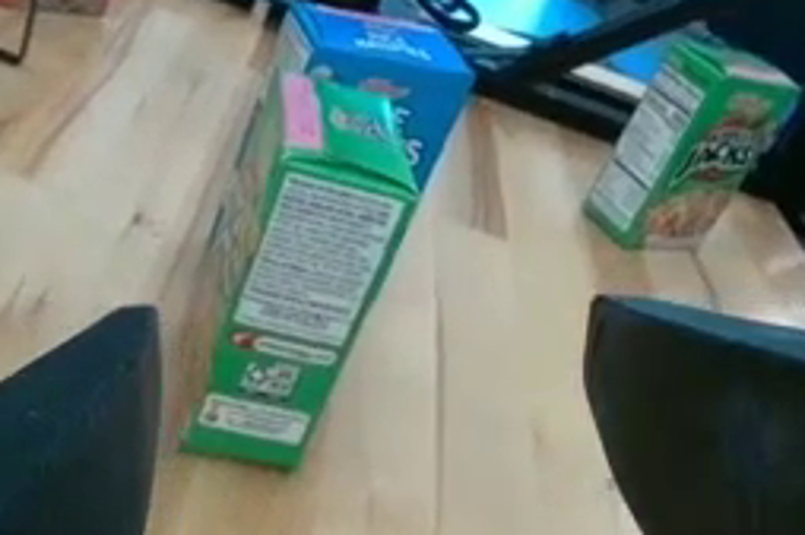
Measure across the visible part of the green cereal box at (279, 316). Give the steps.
Physical size ≈ 13.5 cm
Edges: (231, 457), (358, 88)
Size in the image = √((358 − 231)² + (457 − 88)²) = 390 px
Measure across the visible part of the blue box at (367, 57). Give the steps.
Physical size ≈ 8.0 cm
Edges: (303, 4), (451, 128)
Size in the image = √((451 − 303)² + (128 − 4)²) = 193 px
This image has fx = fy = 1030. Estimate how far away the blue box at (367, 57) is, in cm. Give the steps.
Distance from the camera = focal length × physical size ÷ size in the image = 1030 × 8.0 ÷ 193 = 42.7 cm
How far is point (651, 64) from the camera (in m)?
0.830
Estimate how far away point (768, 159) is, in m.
0.790
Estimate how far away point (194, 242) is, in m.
0.478
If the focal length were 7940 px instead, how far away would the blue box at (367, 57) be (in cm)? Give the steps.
Distance from the camera = focal length × physical size ÷ size in the image = 7940 × 8.0 ÷ 193 = 329.1 cm
